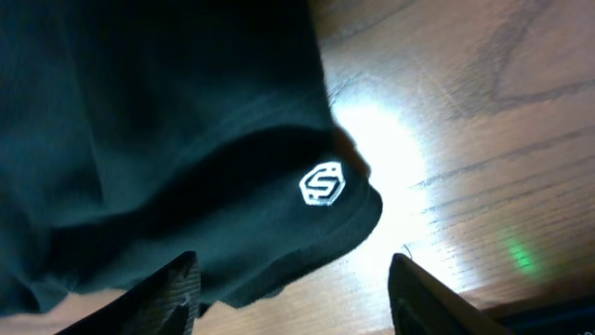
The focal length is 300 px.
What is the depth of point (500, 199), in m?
0.149
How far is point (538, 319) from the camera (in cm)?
20.0
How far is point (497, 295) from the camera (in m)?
0.194
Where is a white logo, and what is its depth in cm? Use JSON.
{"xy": [323, 182], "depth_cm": 13.3}
